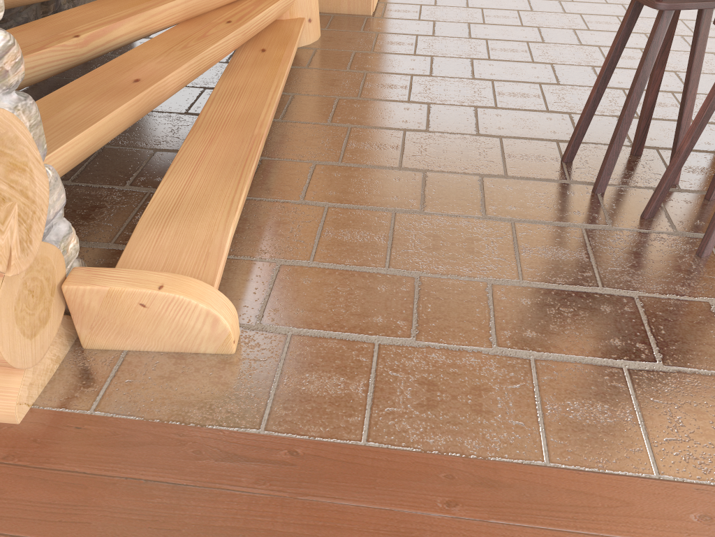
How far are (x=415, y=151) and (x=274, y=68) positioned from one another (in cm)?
99

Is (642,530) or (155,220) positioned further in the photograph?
(155,220)

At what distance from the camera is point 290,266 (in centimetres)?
242

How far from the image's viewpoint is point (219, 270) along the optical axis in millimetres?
2078

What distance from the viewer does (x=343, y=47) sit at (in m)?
4.42

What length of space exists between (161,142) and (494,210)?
173 centimetres

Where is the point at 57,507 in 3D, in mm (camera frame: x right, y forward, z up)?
(-777, 1604, -618)

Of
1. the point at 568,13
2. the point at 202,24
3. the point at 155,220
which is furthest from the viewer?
the point at 568,13

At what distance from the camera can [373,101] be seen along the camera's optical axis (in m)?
3.69

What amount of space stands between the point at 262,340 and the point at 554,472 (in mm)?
1001

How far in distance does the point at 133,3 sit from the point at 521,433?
2.83 meters

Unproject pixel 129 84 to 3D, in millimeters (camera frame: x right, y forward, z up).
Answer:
(-977, 2654, 789)

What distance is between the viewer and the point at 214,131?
2885 mm

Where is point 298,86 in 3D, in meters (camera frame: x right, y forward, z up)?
(-0.37, 3.84, 1.13)

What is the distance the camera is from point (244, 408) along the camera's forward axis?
6.13 feet

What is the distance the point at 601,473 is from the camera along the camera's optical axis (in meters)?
1.72

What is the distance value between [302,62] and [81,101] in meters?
1.97

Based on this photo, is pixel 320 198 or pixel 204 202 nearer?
pixel 204 202

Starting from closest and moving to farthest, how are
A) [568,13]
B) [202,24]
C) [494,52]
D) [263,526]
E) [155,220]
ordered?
[263,526] < [155,220] < [202,24] < [494,52] < [568,13]

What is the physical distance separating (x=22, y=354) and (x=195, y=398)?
50 cm

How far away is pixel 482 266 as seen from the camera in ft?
8.03

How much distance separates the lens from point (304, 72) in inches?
159

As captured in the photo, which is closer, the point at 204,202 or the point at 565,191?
the point at 204,202
